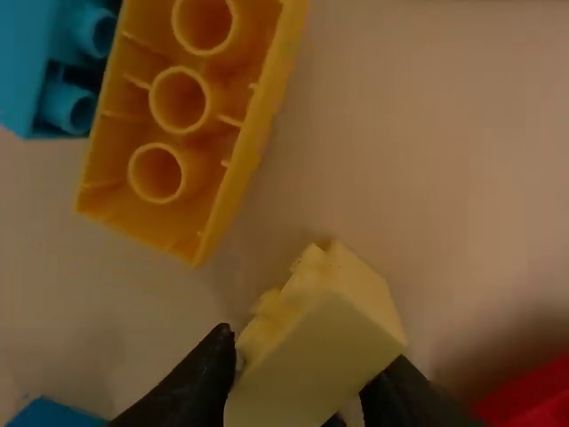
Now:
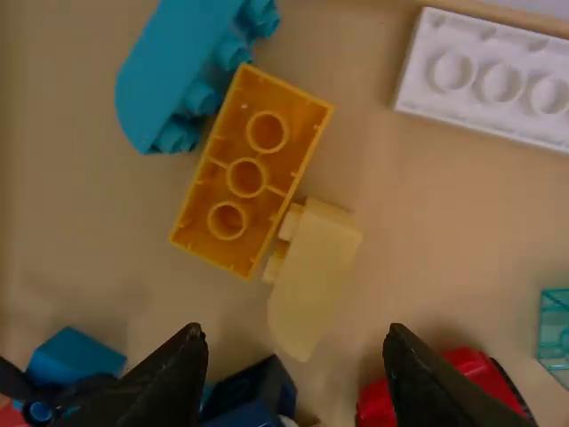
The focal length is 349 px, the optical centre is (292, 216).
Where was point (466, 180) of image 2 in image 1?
[547, 69]
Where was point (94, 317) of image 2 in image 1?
[69, 378]
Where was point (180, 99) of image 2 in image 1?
[53, 27]
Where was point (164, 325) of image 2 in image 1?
[157, 373]
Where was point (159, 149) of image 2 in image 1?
[59, 125]
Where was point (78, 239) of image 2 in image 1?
[23, 283]
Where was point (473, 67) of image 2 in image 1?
out of view
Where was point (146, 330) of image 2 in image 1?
[136, 384]
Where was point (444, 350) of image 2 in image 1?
[562, 341]
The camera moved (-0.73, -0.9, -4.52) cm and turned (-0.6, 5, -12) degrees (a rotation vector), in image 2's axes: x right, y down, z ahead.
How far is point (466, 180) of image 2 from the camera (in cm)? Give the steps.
Match in image 1: (547, 69)
Lens distortion: small
Without the rotation = (547, 69) rotated by (0.6, -5, 12) degrees = (527, 124)
Disparity in x = 527 − 466 = 61 px
Pixels from centre = 527 − 292 = 235 px
Depth = (focal length × move right − pixels from centre × move ahead) / disparity = (349 × (-0.73) − 235 × (-4.52)) / 61 = (-254.77 − (-1062.2)) / 61 = 807.43 / 61 = 13.2 cm
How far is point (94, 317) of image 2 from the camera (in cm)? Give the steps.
Match in image 1: (69, 378)
Lens distortion: small
Without the rotation = (69, 378) rotated by (0.6, -5, 12) degrees = (-6, 328)
Disparity in x = -6 − 94 = -100 px
Pixels from centre = -6 − 292 = -298 px
Depth = (focal length × move right − pixels from centre × move ahead) / disparity = (349 × (-0.73) − (-298) × (-4.52)) / (-100) = (-254.77 − 1346.96) / (-100) = -1601.73 / (-100) = 16.0 cm
